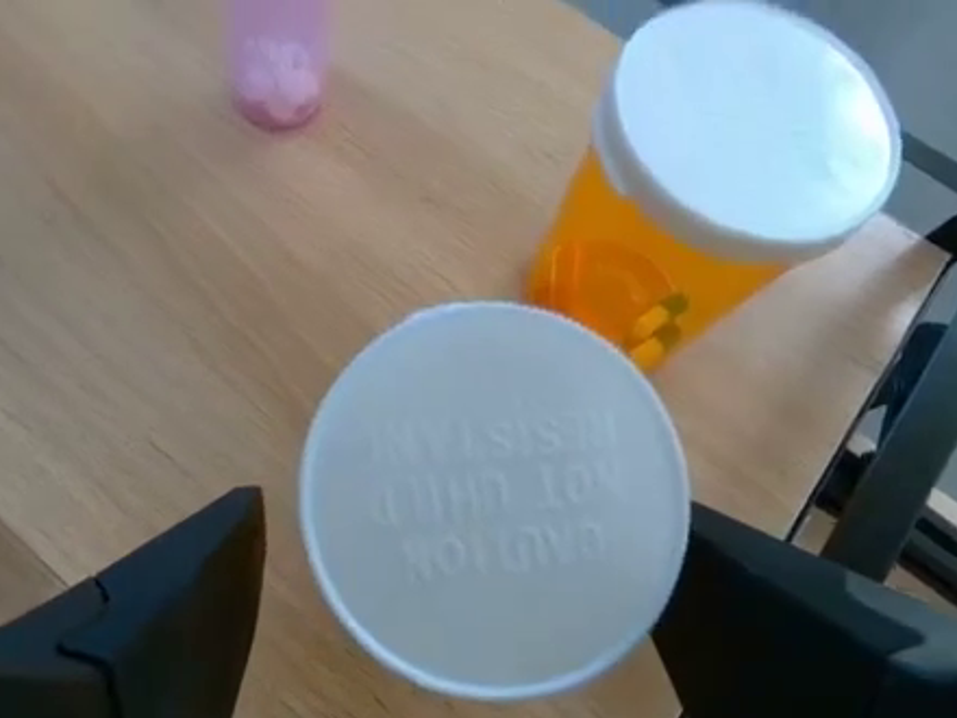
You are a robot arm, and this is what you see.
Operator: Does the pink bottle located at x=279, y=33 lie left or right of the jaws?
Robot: left
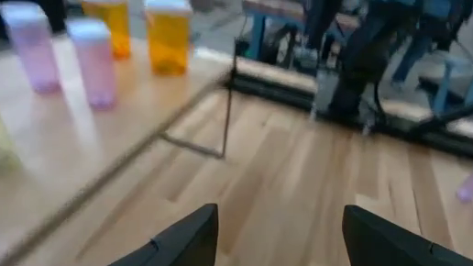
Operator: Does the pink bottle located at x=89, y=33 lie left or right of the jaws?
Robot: left
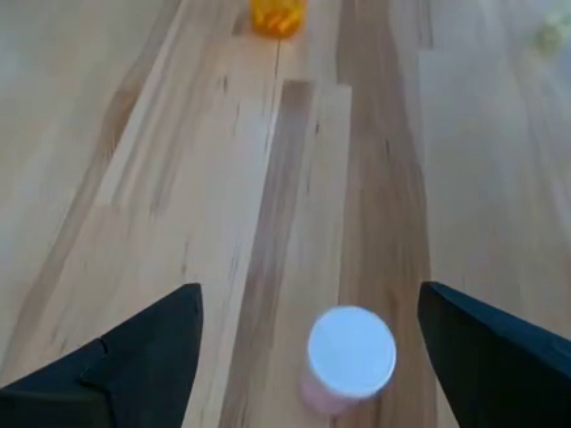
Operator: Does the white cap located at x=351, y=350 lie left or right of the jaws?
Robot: right
